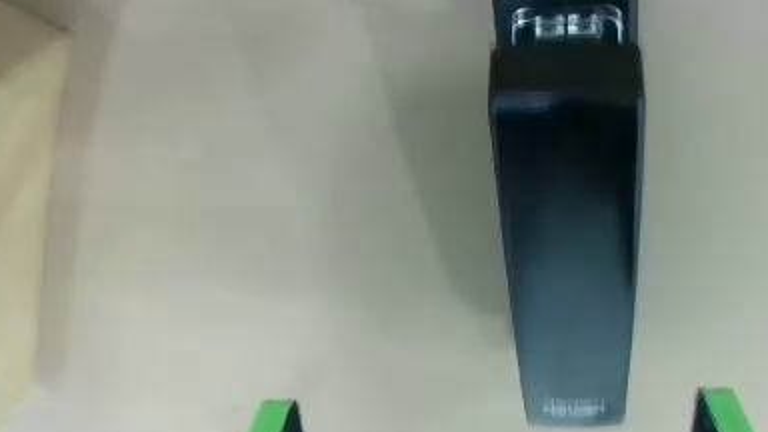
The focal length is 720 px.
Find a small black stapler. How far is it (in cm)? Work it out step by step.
Position in the image: (565, 211)
Edge pixels: (497, 191), (641, 191)
Size in the image = 641 − 497 = 144 px
Real size ≈ 2.7 cm
Distance from the camera = focal length × real size / size in the image = 720 × 2.7 / 144 = 13.5 cm
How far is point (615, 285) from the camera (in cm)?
14.7
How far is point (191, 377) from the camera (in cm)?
24.7
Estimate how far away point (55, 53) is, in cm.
17.4
